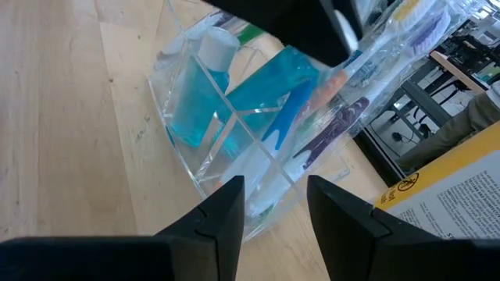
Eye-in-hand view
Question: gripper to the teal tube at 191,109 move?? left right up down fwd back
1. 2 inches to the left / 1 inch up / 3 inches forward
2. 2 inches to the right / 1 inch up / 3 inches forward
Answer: 1.

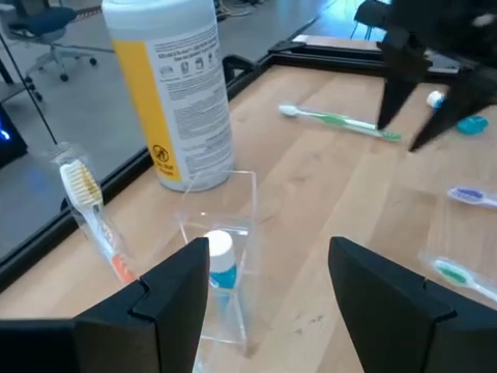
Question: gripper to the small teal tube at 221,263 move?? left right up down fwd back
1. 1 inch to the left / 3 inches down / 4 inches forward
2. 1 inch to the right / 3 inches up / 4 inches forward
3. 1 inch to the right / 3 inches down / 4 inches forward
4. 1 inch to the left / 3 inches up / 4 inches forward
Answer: 1.

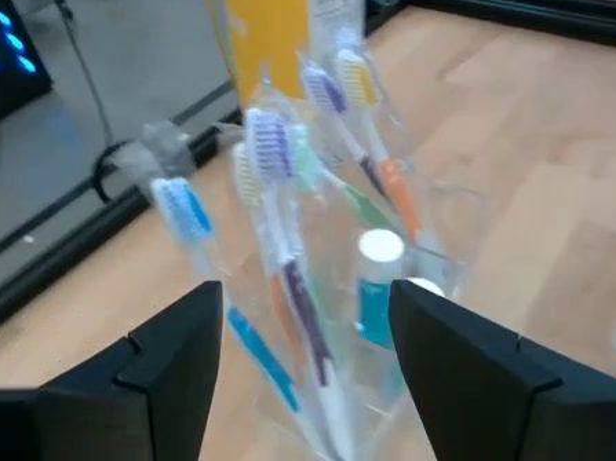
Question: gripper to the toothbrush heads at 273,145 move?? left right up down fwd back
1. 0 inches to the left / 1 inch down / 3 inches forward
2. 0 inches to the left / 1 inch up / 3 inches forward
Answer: 2.

